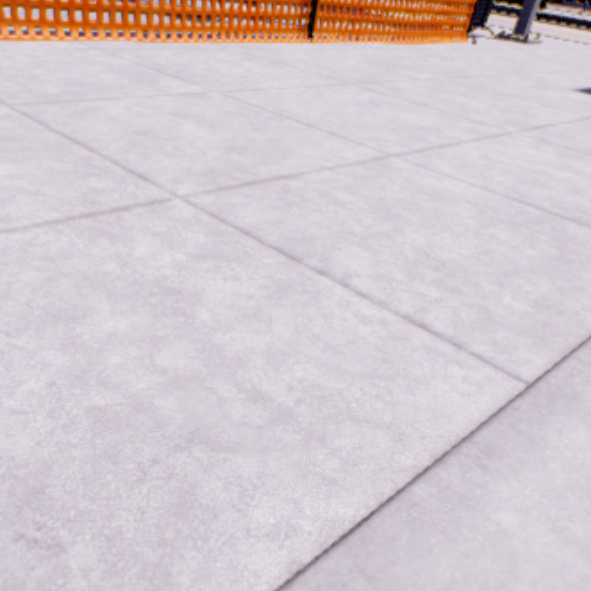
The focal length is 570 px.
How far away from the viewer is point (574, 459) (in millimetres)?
1058

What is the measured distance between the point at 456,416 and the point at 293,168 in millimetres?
1539

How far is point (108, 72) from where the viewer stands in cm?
360

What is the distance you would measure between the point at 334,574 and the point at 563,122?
4.22 metres

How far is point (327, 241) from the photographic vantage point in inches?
72.5

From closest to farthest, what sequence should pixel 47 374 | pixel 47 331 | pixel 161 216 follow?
pixel 47 374 < pixel 47 331 < pixel 161 216

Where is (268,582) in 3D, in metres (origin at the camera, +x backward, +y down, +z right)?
(-0.73, 0.40, -0.04)

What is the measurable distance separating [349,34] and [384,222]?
204 inches

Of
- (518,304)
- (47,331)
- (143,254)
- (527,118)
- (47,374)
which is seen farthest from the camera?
(527,118)

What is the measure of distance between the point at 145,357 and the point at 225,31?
4884 millimetres

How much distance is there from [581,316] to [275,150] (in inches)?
58.5

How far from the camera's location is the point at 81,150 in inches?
88.6

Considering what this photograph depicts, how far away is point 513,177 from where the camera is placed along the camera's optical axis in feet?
9.34

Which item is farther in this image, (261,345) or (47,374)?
(261,345)

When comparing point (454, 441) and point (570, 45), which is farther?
point (570, 45)

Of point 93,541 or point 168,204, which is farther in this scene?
point 168,204

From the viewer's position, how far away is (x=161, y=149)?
7.95 feet

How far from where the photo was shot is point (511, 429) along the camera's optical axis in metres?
1.11

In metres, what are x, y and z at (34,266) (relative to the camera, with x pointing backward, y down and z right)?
(-1.40, -0.07, -0.65)

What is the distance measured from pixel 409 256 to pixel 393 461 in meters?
0.95

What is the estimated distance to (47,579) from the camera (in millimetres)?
674

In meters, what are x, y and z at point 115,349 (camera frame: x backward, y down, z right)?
(-1.16, 0.11, -0.38)

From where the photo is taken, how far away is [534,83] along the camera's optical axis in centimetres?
590
